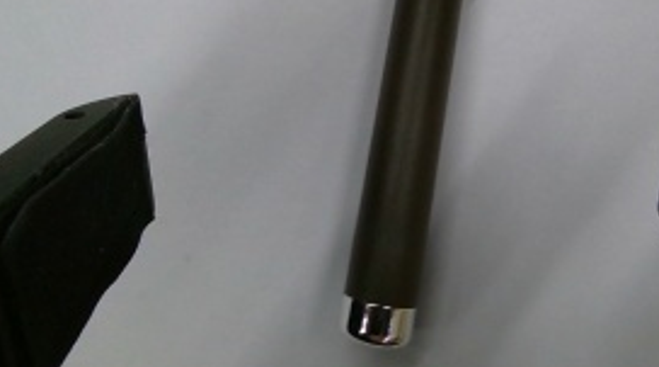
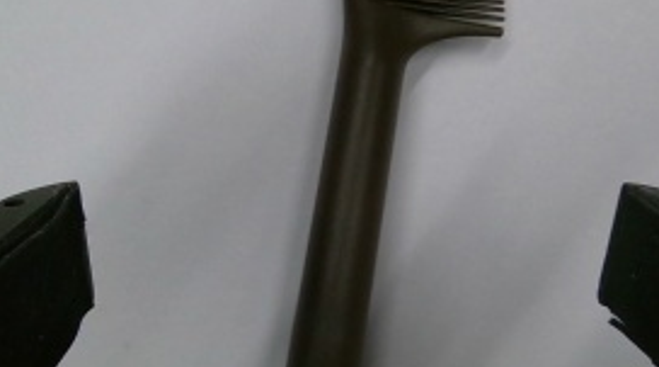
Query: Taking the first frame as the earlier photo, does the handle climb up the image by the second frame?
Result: no
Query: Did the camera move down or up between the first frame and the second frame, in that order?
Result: up
